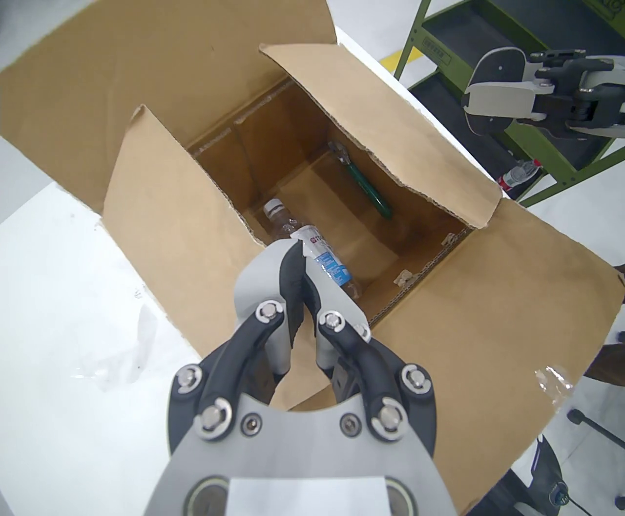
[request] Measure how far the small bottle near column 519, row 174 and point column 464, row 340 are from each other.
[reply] 39.1 inches.
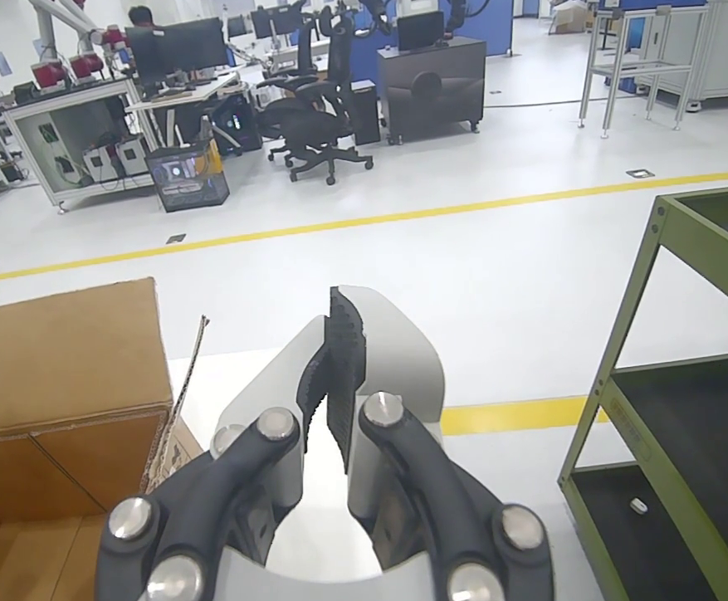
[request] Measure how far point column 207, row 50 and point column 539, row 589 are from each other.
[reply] 147.8 inches.
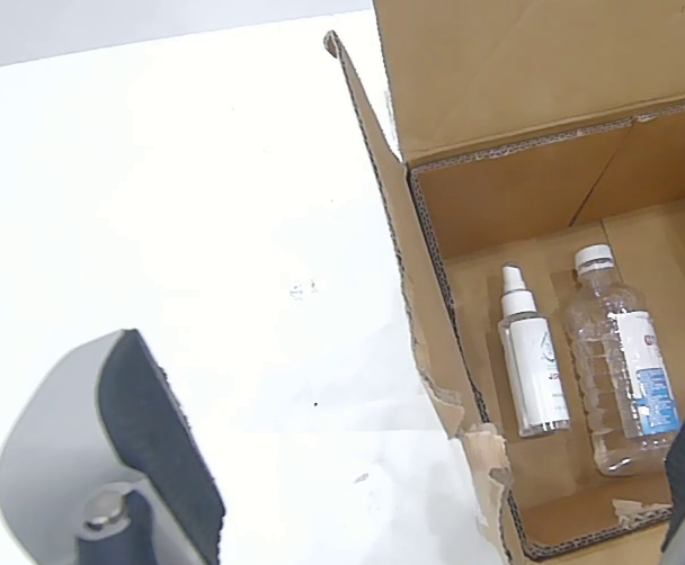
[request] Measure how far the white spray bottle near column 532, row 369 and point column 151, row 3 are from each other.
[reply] 54.2 inches.
